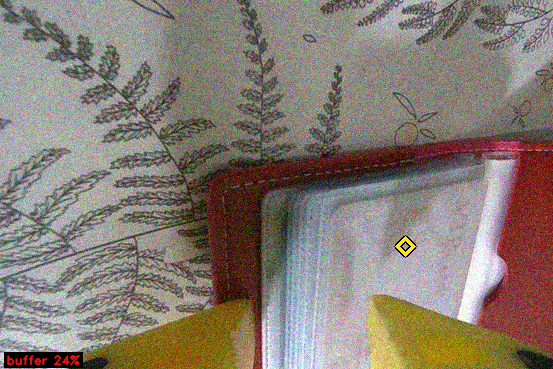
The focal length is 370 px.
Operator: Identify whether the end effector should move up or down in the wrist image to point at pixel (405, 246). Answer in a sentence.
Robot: Shift up.
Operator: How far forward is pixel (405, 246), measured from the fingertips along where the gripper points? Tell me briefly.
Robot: About 1.3 cm.
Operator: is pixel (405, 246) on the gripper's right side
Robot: Yes
